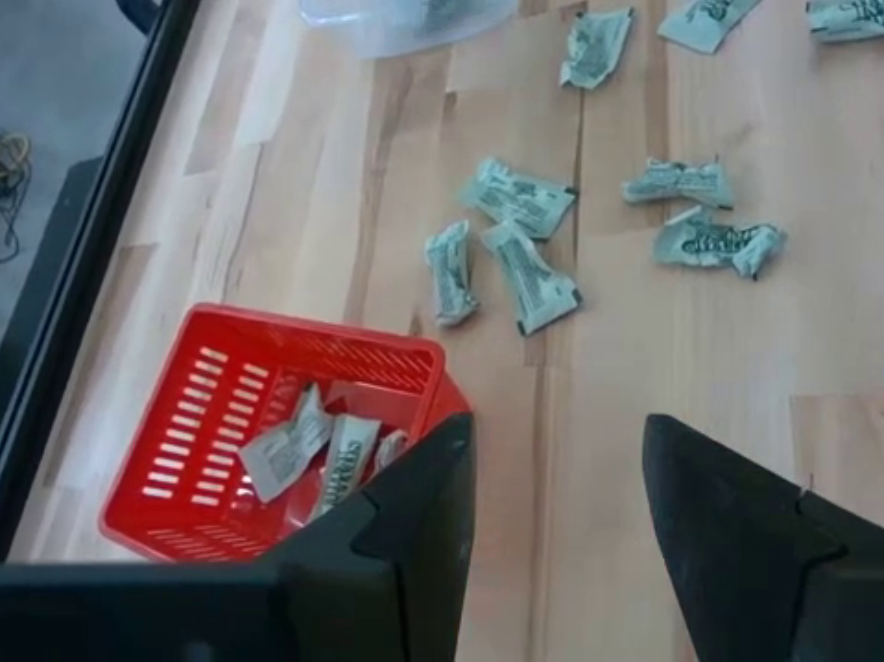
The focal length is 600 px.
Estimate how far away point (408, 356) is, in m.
0.242
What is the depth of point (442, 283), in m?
0.295
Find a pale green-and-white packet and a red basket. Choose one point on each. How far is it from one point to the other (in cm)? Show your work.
Pale green-and-white packet: at (598, 35), depth ≈ 32.0 cm
Red basket: at (189, 513), depth ≈ 29.3 cm
Difference in the image plane ≈ 32.4 cm
Depth difference = 32.0 - 29.3 = 2.7 cm
Straight-line distance = √(difference in the image plane² + depth difference²) = √(32.4² + 2.7²) = 32.5 cm
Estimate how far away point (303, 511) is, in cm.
29.1
